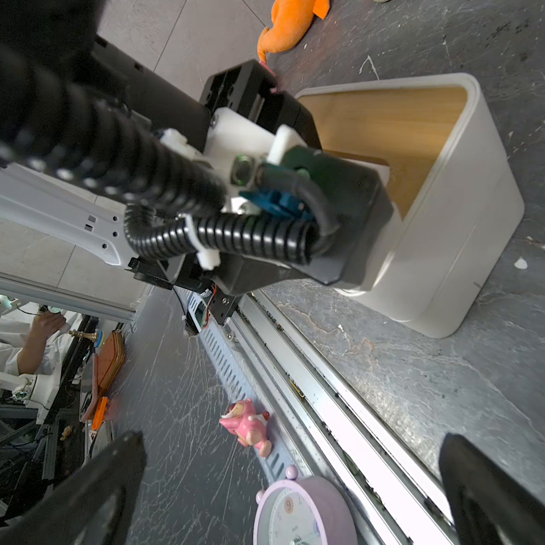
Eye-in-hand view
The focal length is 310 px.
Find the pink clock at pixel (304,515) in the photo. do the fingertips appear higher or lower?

In the photo, the fingertips appear higher than the pink clock at pixel (304,515).

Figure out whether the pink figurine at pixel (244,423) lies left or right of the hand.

I'd say left.

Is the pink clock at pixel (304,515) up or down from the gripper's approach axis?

For pointing at the pink clock at pixel (304,515), the required vertical shift in the end effector's frame is down.

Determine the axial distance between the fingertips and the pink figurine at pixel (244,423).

0.156 m in the pointing direction.

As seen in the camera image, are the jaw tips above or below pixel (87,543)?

In the camera image, the jaw tips are above pixel (87,543).

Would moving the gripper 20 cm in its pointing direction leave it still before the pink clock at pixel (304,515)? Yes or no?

No.

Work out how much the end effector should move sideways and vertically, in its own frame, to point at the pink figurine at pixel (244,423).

It's 0.057 m to the left and 0.184 m down.

